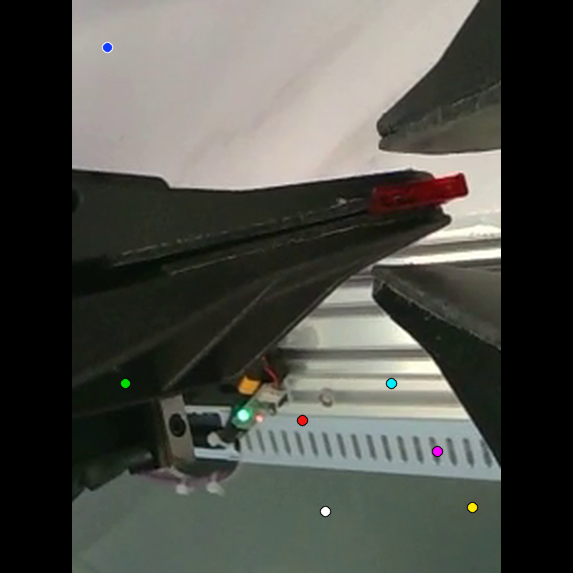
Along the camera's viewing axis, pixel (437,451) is 487 mm out.
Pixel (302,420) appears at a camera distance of 534 mm.
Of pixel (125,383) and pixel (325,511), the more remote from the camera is pixel (325,511).
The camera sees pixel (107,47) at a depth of 495 mm.
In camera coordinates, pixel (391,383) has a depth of 484 mm.
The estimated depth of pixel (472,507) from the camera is 492 mm.
